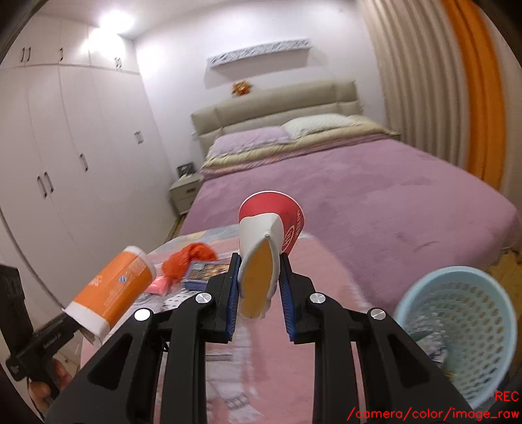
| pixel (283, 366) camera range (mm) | 193 |
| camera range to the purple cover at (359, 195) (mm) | 815 |
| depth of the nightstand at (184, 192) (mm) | 2080 |
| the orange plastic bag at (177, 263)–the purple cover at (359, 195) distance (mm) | 773 |
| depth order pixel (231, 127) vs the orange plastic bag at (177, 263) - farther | pixel (231, 127) |
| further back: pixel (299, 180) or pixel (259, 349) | pixel (299, 180) |
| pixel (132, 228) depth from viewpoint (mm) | 1366 |
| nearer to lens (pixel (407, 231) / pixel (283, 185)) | pixel (407, 231) |
